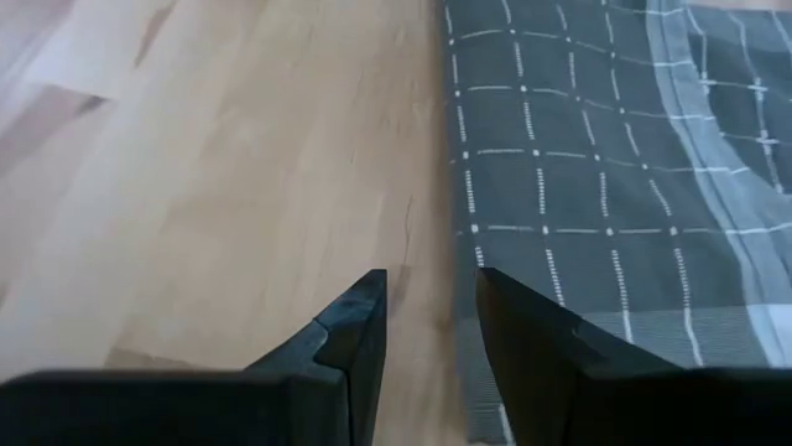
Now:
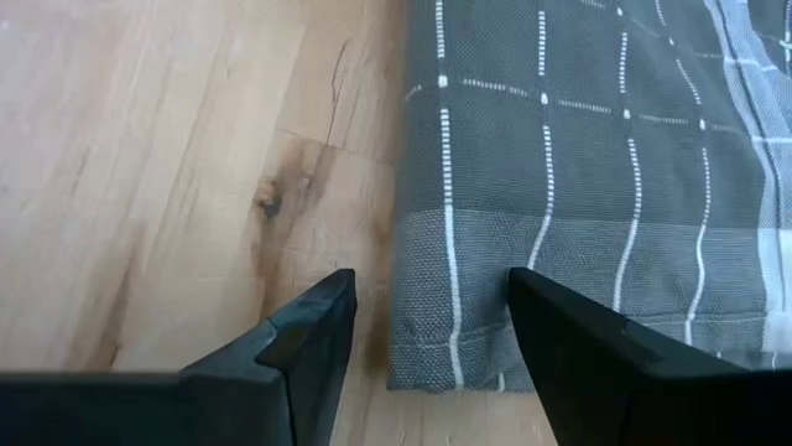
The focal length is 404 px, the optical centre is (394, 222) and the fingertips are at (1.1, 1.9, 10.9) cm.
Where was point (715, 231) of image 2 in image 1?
[701, 311]
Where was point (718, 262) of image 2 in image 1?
[710, 335]
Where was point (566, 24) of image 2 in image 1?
[558, 174]
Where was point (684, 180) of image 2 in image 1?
[662, 275]
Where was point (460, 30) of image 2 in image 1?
[484, 189]
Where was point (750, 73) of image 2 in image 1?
[720, 178]
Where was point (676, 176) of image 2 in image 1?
[654, 273]
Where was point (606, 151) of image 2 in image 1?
[595, 262]
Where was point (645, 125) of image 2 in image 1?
[625, 238]
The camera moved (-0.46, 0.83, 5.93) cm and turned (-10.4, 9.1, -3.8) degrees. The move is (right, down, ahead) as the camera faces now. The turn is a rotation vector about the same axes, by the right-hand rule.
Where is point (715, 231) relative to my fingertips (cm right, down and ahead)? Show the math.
Match in image 1: (701, 311)
Lens distortion: small
Corrected for the turn = (701, 311) rotated by (10.4, -9.1, 3.8) degrees = (601, 247)
Disparity in x = 601 - 715 = -114 px
Pixels from centre = 601 - 394 = 207 px
Depth = (focal length × move right - pixels from centre × move ahead) / disparity = (404 × (-0.46) - 207 × 5.93) / (-114) = (-185.84 - 1227.51) / (-114) = -1413.35 / (-114) = 12.4 cm
Right of the camera ≈ 10.0 cm
Down from the camera ≈ 0.3 cm
Offset = (right, down, depth) - fingertips = (10.0, 0.3, 12.4) - (1.1, 1.9, 10.9) = (8.9, -1.6, 1.5) cm
Would the fingertips close on that exact spot? no
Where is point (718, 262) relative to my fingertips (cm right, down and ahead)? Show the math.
Match in image 1: (710, 335)
Lens distortion: small
Corrected for the turn = (710, 335) rotated by (10.4, -9.1, 3.8) degrees = (604, 268)
Disparity in x = 604 - 718 = -114 px
Pixels from centre = 604 - 394 = 210 px
Depth = (focal length × move right - pixels from centre × move ahead) / disparity = (404 × (-0.46) - 210 × 5.93) / (-114) = (-185.84 - 1245.3) / (-114) = -1431.14 / (-114) = 12.6 cm
Right of the camera ≈ 10.3 cm
Down from the camera ≈ 1.3 cm
Offset = (right, down, depth) - fingertips = (10.3, 1.3, 12.6) - (1.1, 1.9, 10.9) = (9.2, -0.6, 1.7) cm
Would the fingertips close on that exact spot? no
